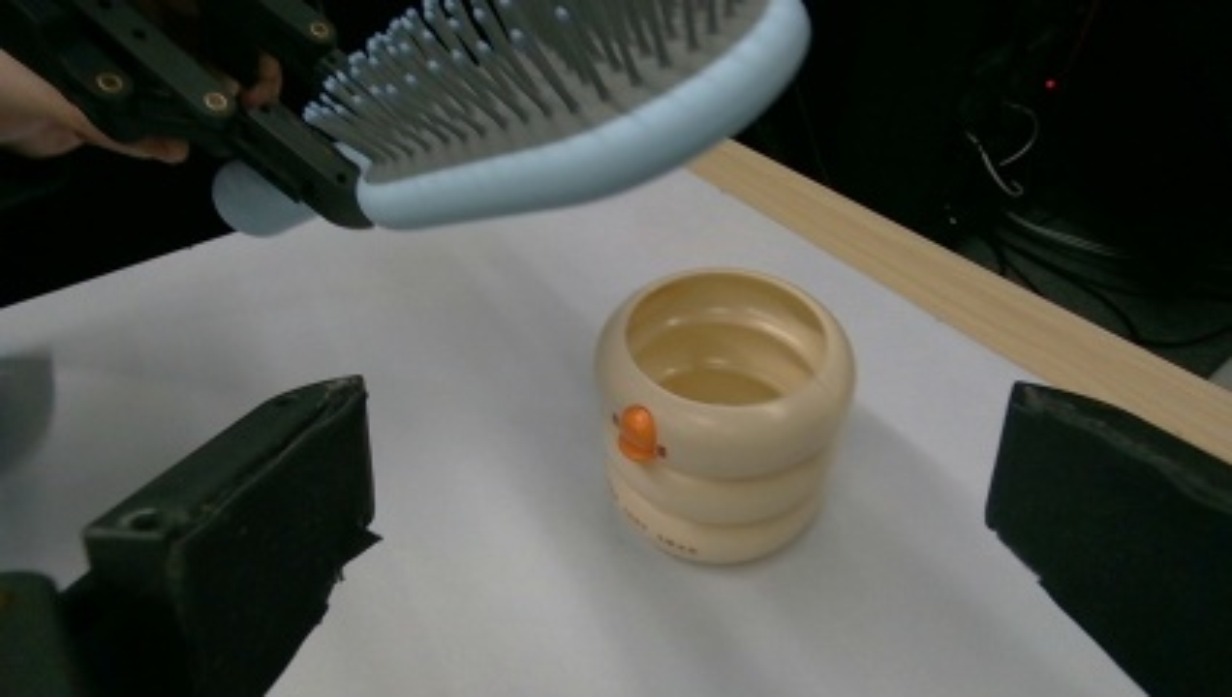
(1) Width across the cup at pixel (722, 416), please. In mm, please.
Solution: 93 millimetres
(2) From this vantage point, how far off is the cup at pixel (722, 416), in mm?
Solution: 219 millimetres
